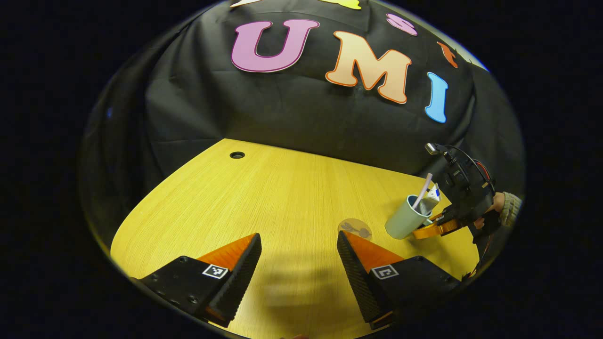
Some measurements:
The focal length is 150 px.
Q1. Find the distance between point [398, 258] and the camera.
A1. 8.2cm

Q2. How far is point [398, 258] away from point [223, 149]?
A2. 59.6cm

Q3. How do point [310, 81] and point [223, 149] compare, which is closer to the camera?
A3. point [310, 81]

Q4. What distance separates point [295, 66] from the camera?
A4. 39.5cm

